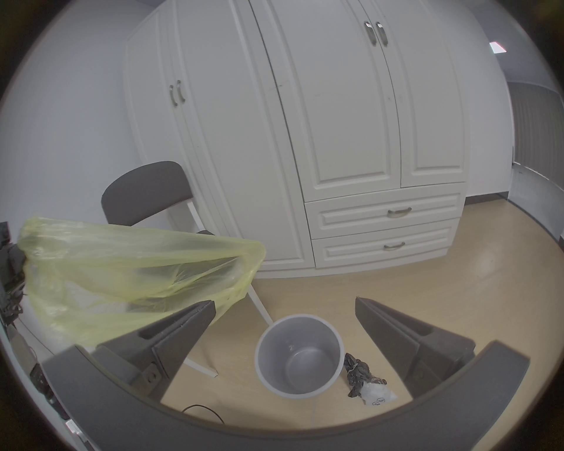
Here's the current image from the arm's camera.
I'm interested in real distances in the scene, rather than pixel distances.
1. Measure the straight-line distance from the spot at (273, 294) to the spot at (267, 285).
74mm
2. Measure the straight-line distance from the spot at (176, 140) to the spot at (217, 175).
265mm
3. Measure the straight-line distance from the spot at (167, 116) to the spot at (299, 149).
615mm
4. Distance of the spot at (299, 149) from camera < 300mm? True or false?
false
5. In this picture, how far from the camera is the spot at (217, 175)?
601mm
